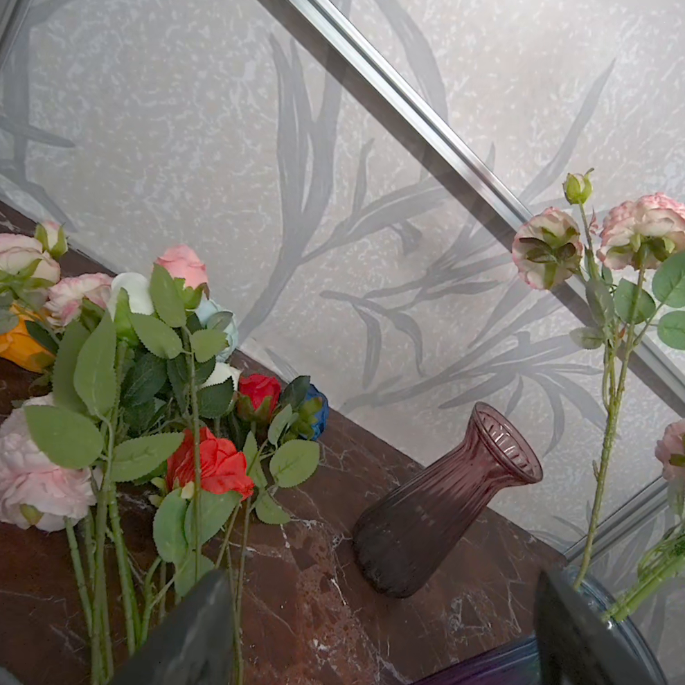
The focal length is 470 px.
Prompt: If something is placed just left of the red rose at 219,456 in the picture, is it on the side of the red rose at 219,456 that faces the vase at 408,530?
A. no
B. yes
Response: A.

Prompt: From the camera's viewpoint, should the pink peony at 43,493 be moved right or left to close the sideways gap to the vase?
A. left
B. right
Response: B.

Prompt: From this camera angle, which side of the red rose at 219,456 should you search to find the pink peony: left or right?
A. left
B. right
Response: A.

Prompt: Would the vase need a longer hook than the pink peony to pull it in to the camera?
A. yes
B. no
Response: A.

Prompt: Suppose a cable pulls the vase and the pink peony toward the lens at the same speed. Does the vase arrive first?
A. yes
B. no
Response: B.

